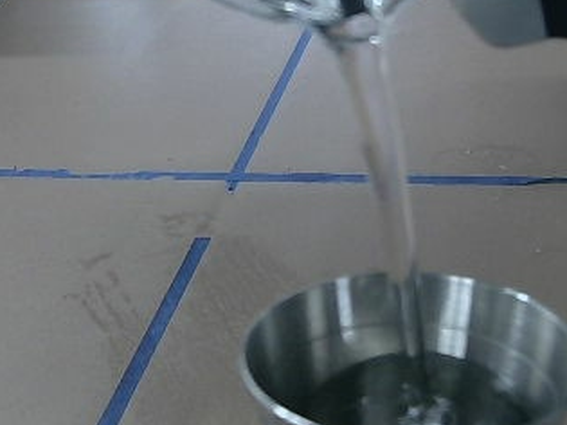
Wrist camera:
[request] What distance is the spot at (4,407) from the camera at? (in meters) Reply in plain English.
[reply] The distance between the lens and the spot at (4,407) is 0.448m.
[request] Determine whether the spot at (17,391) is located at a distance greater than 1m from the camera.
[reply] No.
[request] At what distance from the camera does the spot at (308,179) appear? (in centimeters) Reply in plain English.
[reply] The camera sees the spot at (308,179) at a depth of 58.8cm.
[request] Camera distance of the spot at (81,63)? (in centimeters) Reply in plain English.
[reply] From where the picture was taken, the spot at (81,63) is about 80.9cm away.
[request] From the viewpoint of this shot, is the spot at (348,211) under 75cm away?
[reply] Yes.
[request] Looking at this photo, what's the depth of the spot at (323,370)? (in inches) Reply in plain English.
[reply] Measured from the camera, the spot at (323,370) is 6.1in away.
